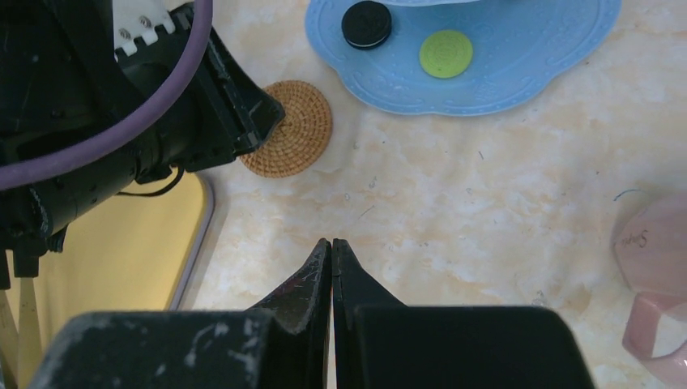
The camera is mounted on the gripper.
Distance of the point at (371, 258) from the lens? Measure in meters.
0.290 meters
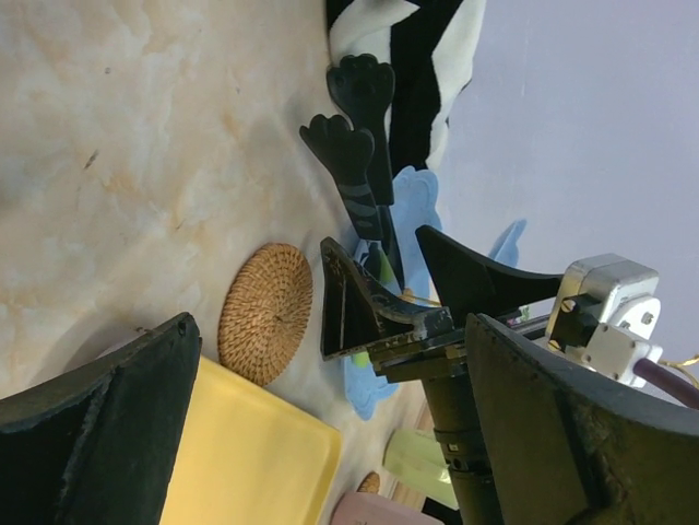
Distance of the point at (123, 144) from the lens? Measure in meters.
0.187 meters
